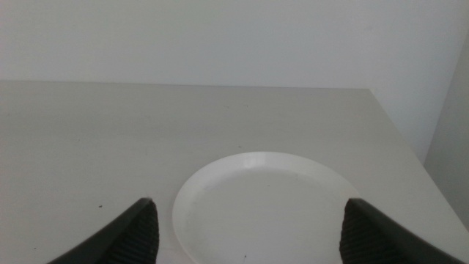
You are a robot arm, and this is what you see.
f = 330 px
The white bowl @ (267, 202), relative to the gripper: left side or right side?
Right.
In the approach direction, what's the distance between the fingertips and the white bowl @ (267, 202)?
20.3 centimetres.
